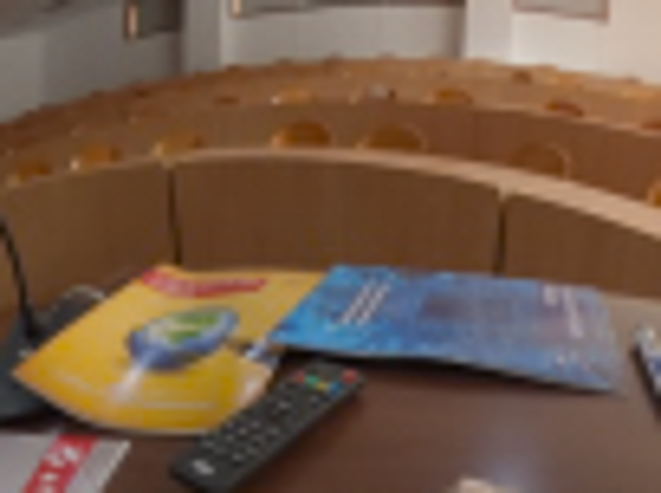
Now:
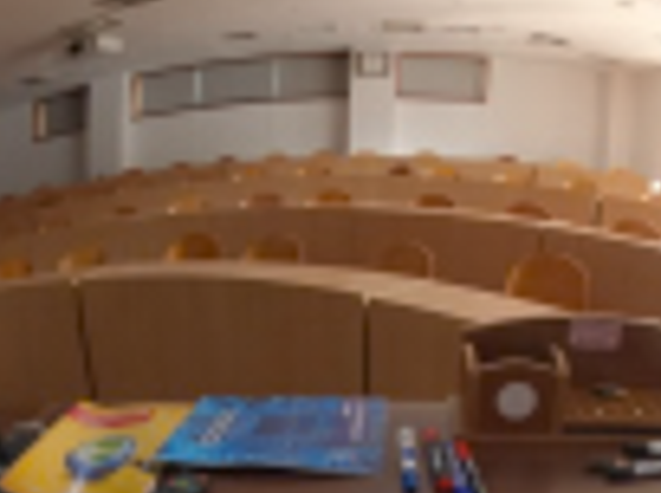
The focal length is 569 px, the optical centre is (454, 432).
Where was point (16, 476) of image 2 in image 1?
[48, 363]
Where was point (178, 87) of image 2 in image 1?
out of view
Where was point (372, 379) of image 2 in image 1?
hidden
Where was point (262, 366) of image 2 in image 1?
[375, 260]
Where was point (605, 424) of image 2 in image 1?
out of view
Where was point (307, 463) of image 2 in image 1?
[515, 365]
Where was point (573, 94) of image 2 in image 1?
out of view
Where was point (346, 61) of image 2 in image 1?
out of view
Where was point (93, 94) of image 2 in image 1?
out of view
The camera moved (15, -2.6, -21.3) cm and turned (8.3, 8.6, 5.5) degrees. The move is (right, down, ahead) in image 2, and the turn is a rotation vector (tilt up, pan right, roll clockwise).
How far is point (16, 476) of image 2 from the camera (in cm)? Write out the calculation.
In image 1: (48, 363)
Lens distortion: too large to triangulate
Estimated depth ≈ 51.8 cm
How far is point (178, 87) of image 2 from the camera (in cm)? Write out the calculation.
In image 1: out of view, so can't triangulate
Estimated depth ≈ 555.5 cm
